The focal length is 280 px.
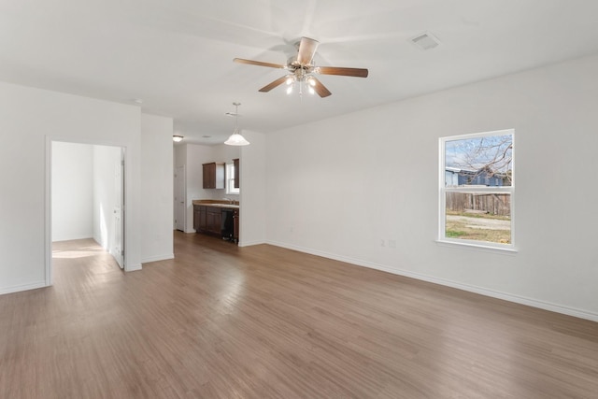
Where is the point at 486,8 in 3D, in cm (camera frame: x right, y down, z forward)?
(152, -154, 228)

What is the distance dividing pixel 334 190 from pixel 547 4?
3.93m

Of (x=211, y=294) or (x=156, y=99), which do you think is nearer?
(x=211, y=294)

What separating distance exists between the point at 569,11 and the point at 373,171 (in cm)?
303

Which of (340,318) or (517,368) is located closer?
(517,368)

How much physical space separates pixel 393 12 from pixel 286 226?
5102 mm

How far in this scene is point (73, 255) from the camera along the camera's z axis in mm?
5926

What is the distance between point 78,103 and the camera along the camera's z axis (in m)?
4.28

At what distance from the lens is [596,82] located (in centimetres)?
302

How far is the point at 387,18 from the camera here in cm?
240

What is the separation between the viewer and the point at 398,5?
2.23 metres

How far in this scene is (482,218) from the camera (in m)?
3.93

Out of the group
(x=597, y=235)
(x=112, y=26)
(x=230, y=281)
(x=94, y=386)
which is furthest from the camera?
(x=230, y=281)

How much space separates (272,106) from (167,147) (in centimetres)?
233

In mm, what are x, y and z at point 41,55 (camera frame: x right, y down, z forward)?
(-2758, -1542, 3016)

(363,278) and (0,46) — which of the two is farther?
(363,278)

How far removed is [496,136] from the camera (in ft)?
12.4

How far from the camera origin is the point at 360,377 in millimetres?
2111

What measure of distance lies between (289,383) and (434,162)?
11.8 ft

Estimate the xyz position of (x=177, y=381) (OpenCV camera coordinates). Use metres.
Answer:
(-0.88, 1.32, 2.04)

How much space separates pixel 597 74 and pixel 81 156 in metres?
10.5

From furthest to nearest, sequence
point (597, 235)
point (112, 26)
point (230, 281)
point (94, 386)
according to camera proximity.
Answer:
point (230, 281), point (597, 235), point (112, 26), point (94, 386)

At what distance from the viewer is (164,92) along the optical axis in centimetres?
410
